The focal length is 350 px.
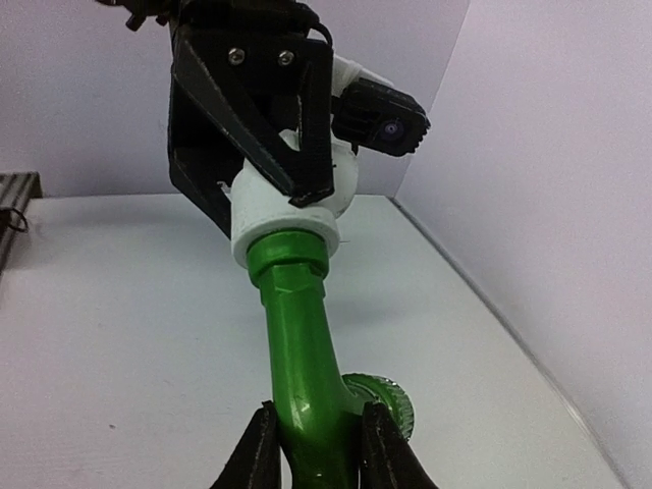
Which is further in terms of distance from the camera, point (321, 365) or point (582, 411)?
point (582, 411)

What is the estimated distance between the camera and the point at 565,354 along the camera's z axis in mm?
443

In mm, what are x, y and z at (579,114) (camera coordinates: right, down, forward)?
(394, -197, 405)

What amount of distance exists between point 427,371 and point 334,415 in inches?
14.20

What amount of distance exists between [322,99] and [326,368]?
0.096 metres

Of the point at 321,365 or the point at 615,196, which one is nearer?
the point at 321,365

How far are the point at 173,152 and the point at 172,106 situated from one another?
2.5cm

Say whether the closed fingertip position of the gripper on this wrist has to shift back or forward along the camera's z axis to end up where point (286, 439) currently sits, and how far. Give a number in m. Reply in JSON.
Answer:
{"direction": "back", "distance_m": 0.017}

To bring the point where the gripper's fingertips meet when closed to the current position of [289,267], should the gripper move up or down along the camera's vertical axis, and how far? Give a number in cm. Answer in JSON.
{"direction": "up", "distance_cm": 4.4}

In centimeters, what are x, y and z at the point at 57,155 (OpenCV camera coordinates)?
(-42.7, -14.7, 45.3)

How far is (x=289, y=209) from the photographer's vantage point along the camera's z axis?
0.359ft

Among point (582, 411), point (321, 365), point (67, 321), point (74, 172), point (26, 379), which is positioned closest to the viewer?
point (321, 365)

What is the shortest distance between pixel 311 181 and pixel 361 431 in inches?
2.97

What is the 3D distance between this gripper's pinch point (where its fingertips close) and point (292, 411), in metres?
0.018

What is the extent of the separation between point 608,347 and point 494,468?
261mm

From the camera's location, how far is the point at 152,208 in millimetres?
518

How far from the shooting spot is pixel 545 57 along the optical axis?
0.436m

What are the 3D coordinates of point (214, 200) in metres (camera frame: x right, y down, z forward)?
(-0.046, -0.020, 0.150)

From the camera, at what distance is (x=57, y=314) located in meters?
0.317

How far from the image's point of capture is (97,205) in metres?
0.485

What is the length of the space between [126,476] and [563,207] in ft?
2.086

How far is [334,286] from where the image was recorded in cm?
48.6

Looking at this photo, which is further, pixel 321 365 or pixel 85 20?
pixel 85 20

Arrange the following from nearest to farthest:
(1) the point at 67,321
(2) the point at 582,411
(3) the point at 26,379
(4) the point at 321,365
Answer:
(4) the point at 321,365 → (3) the point at 26,379 → (1) the point at 67,321 → (2) the point at 582,411

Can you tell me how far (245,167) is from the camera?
0.122 m

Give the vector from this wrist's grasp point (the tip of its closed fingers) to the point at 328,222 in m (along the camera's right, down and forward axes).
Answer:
(0.001, -0.058, 0.020)

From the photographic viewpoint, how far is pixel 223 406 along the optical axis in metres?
0.302
